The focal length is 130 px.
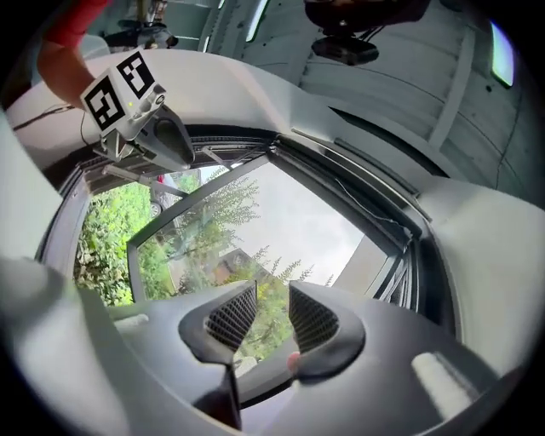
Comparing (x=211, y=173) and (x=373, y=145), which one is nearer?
(x=211, y=173)

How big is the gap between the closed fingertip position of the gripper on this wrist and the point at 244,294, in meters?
0.028

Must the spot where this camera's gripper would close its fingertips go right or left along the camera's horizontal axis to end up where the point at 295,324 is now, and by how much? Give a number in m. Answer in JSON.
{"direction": "right", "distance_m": 0.025}

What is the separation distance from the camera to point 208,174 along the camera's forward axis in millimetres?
491

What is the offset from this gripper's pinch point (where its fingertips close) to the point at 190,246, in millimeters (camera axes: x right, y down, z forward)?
(-274, 45, 292)

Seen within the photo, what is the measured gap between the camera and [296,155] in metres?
0.498

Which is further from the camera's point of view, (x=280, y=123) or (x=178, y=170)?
(x=280, y=123)

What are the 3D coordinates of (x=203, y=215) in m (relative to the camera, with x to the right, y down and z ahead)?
(-0.252, -0.012, 0.450)

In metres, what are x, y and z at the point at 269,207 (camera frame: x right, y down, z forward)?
(-0.008, -0.040, 0.473)

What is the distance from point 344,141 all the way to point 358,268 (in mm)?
1015

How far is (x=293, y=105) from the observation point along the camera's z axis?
489 mm

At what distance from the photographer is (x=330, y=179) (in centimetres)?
42.0

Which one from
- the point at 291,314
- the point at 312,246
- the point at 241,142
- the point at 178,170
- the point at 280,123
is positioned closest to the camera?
the point at 291,314

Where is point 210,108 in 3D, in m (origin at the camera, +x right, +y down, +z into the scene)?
(-0.201, -0.363, 0.327)

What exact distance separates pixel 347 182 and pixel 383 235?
209 mm

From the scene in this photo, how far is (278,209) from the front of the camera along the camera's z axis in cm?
46.3

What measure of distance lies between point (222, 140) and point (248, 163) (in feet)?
0.532

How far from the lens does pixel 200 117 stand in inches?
12.97

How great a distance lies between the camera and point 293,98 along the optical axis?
1.509 feet

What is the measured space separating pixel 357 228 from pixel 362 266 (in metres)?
0.124

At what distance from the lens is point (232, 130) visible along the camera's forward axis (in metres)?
0.425

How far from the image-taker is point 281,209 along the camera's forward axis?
0.461 m

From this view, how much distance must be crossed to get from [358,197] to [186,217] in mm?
627

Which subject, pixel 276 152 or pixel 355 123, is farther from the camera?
pixel 355 123

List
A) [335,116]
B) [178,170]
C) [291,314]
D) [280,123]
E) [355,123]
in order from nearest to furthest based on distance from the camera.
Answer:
[291,314] → [178,170] → [280,123] → [335,116] → [355,123]

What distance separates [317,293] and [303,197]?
1.411 ft

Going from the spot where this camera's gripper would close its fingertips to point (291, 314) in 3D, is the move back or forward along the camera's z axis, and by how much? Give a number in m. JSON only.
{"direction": "back", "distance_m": 0.020}
